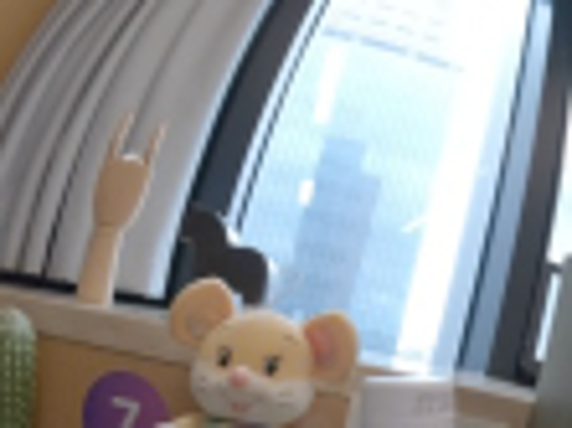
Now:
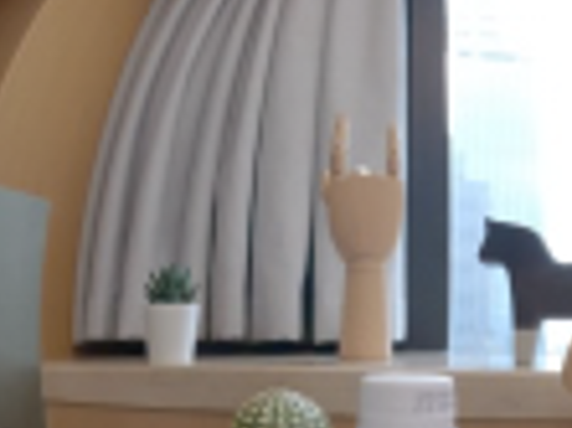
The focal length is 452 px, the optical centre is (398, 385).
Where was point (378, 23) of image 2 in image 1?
[232, 20]
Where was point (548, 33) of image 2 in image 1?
[406, 47]
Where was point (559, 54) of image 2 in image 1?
[407, 67]
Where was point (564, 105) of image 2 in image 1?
[389, 115]
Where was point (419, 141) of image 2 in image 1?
[233, 129]
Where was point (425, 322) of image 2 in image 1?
hidden
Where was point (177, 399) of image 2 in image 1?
out of view
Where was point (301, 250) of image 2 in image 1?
hidden
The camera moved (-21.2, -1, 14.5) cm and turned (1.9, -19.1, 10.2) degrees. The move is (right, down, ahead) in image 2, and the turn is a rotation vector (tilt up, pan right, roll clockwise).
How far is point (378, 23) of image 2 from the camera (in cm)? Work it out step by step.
In image 1: (232, 20)
Lens distortion: too large to triangulate
Depth ≈ 67.7 cm
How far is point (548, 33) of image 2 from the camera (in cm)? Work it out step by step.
In image 1: (406, 47)
Lens distortion: too large to triangulate
Depth ≈ 89.0 cm
